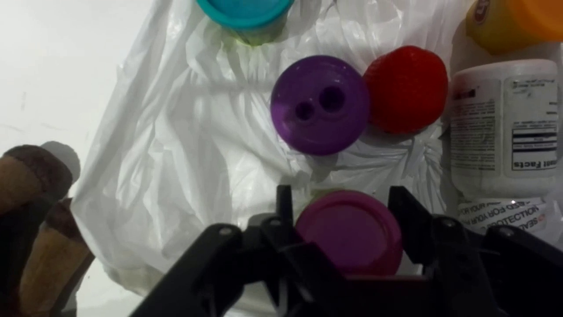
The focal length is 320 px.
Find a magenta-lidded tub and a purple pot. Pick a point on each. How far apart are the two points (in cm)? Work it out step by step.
Magenta-lidded tub: at (352, 231), depth ≈ 14.3 cm
Purple pot: at (319, 106), depth ≈ 14.1 cm
Offset in the image plane ≈ 5.7 cm
Depth offset = 14.3 - 14.1 = 0.2 cm
Total distance = sqrt(offset in the image plane^2 + depth offset^2) = sqrt(5.7^2 + 0.2^2) = 5.7 cm
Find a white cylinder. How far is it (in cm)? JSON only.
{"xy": [503, 127], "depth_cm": 15.3}
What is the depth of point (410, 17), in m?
0.188
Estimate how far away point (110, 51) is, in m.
0.201
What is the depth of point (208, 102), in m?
0.174
